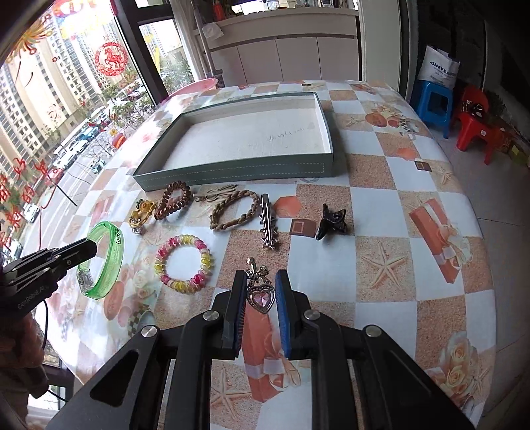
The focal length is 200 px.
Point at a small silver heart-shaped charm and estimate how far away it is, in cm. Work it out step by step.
Position in the image: (260, 296)
Edges: (261, 284), (261, 313)
Size in the image = 313 − 284 = 29 px
True size ≈ 1.9 cm
Distance = focal length × true size / size in the image = 200 × 1.9 / 29 = 13.1 cm
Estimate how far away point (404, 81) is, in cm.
85.3
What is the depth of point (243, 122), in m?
0.348
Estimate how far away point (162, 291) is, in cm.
19.3
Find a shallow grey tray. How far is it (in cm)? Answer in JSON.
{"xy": [277, 135], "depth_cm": 30.1}
